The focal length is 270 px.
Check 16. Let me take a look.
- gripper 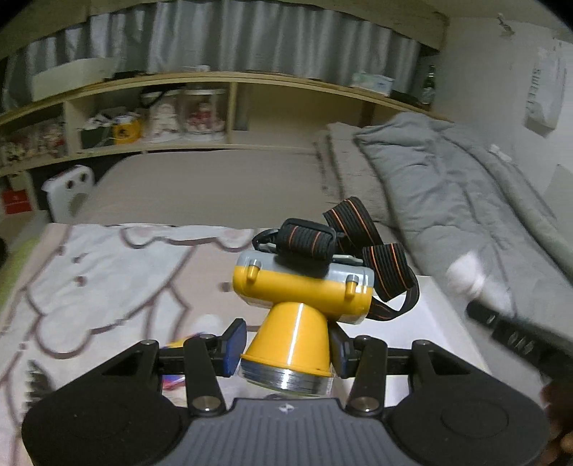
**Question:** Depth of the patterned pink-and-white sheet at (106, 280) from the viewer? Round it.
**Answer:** I'd say 0.40 m.

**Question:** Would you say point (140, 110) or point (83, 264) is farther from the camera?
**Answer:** The farther one is point (140, 110).

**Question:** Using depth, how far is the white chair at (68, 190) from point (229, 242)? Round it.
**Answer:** About 0.77 m.

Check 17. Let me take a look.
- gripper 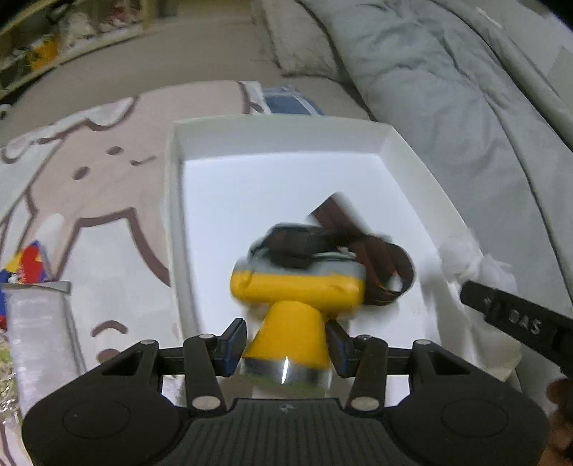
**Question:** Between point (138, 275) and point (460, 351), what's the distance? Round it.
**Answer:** roughly 0.31 m

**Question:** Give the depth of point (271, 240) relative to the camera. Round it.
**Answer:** Its depth is about 0.14 m.

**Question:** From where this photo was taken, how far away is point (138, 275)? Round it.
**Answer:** Approximately 0.21 m.

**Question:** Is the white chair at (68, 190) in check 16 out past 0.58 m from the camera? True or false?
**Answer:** true

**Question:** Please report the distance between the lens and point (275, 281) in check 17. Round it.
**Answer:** The camera is 0.13 m from point (275, 281) in check 17.

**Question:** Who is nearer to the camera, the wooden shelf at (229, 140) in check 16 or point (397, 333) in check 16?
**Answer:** It's point (397, 333) in check 16.

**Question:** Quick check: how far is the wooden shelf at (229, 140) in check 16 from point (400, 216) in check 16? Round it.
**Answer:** I'd say 0.70 m.

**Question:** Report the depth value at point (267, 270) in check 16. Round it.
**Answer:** 0.13 m or so.

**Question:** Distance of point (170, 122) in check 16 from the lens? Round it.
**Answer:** 0.96 m from the camera.

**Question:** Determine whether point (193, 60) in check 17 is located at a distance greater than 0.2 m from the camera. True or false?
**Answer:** true

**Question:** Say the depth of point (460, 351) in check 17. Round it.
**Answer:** 0.20 m or so.

